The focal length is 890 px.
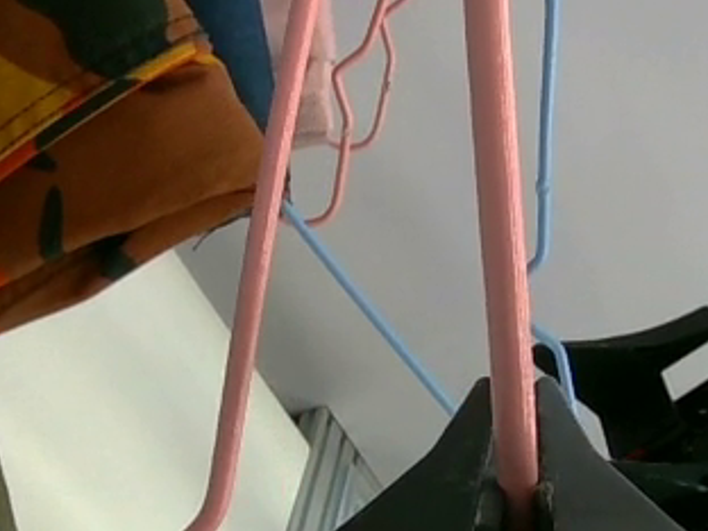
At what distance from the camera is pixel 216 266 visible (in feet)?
2.845

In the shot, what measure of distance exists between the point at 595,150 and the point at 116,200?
51.1cm

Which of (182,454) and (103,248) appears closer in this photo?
(103,248)

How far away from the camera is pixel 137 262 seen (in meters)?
0.343

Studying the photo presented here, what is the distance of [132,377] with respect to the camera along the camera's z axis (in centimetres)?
70.7

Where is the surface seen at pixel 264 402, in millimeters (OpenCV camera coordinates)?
(-82, 131, 869)

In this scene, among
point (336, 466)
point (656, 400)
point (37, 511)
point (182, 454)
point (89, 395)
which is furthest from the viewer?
point (336, 466)

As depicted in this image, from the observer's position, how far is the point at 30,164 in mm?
330

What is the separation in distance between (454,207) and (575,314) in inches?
6.26

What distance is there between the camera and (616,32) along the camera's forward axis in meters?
0.685

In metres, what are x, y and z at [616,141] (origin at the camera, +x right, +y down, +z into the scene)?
(0.223, -0.106, 0.735)

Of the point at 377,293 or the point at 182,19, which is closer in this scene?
the point at 182,19

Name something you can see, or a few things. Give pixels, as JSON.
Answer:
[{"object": "pink hanger wire", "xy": [495, 78]}]

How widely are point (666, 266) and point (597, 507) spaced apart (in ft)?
2.469

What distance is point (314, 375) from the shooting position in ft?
3.112

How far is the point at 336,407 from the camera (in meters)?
0.971

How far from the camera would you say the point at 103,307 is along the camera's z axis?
702 millimetres

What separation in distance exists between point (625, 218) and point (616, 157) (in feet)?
0.204
